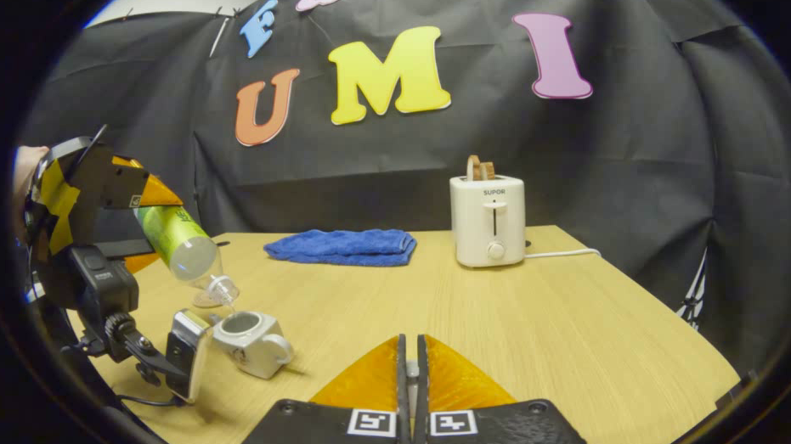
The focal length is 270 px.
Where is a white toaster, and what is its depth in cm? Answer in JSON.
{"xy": [486, 200], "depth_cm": 42.3}
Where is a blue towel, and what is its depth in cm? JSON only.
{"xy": [376, 247], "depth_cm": 54.3}
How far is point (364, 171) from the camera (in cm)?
71.7
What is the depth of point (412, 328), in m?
0.29
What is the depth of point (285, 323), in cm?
30.5
